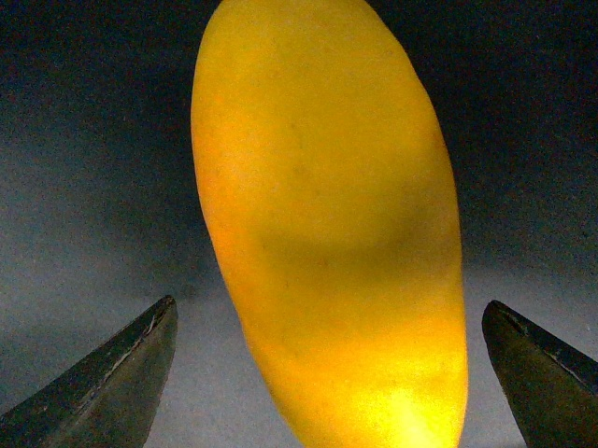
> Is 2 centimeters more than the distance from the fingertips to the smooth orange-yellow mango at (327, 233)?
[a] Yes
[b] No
[b] No
